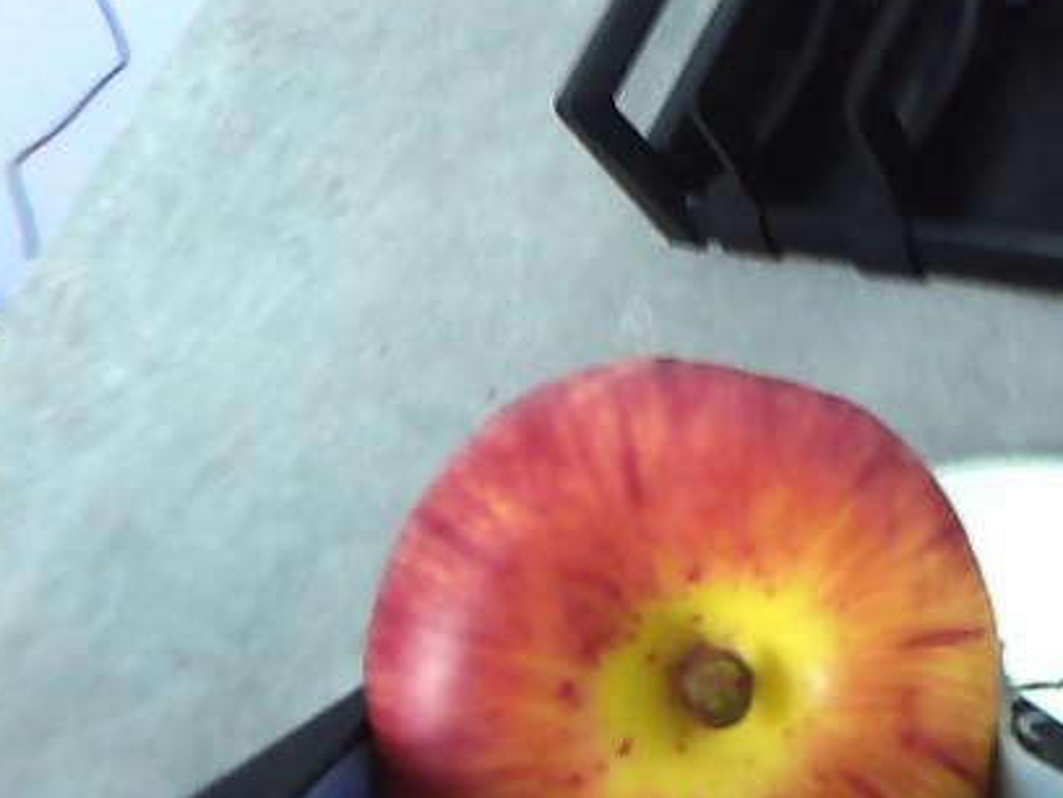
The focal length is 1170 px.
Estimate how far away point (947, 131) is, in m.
0.376
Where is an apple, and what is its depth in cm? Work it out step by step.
Position in the image: (681, 645)
Endpoints: (368, 685), (999, 685)
Apparent size = 999 - 368 = 631 px
True size ≈ 6.1 cm
Distance from the camera = focal length × true size / apparent size = 1170 × 6.1 / 631 = 11.3 cm
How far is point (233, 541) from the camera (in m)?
0.502
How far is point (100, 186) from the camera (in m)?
0.703
